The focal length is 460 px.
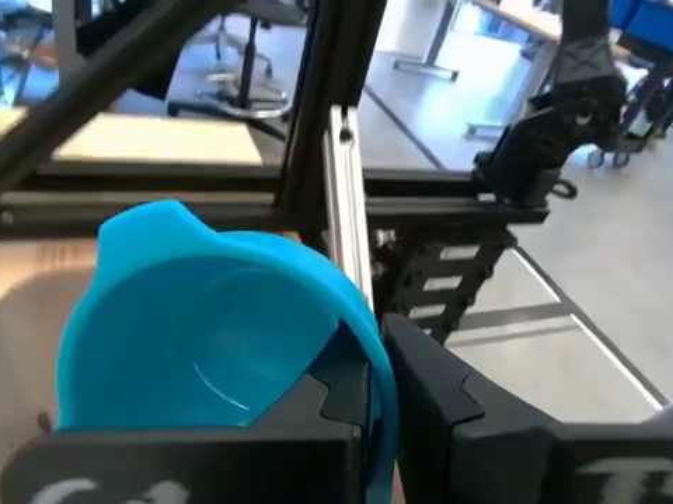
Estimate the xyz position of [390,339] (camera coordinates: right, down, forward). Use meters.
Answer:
(0.011, 0.018, 0.091)

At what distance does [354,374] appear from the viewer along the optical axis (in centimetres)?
7.3

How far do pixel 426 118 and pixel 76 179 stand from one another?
300.1 cm

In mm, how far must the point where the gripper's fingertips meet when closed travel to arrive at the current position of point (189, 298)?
45

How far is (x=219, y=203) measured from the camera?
341 mm

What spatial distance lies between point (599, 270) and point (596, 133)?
1.97m

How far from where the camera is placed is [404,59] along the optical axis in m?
3.76

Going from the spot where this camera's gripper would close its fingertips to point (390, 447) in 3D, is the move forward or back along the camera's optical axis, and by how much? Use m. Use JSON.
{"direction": "back", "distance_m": 0.027}

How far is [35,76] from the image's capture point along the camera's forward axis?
1.66 meters

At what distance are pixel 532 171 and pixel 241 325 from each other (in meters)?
0.39

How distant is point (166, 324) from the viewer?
10.9cm

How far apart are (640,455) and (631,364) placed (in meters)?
1.94

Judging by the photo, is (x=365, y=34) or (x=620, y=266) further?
(x=620, y=266)

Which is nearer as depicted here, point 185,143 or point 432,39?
point 185,143

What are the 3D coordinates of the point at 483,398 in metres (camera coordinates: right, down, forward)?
(0.021, 0.021, 0.065)

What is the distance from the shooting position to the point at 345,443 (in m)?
0.04

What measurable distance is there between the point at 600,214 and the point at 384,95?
5.248 ft

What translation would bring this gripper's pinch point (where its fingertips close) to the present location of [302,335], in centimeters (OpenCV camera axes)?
(-1.8, 0.1, 0.6)

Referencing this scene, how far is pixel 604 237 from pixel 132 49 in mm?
2613

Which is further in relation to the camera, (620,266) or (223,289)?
(620,266)

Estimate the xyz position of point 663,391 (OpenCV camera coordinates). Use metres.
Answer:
(1.134, 0.484, 1.563)

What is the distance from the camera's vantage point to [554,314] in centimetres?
175.1

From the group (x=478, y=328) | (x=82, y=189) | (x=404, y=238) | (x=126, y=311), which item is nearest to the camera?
(x=126, y=311)

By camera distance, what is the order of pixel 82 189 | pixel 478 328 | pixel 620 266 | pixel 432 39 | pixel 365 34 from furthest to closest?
pixel 432 39
pixel 620 266
pixel 478 328
pixel 82 189
pixel 365 34

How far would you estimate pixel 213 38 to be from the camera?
8.808 feet

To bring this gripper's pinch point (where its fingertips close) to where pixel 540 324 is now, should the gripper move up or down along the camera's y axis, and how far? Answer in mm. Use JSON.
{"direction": "down", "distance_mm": 248}

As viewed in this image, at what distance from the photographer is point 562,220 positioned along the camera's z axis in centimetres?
240.4
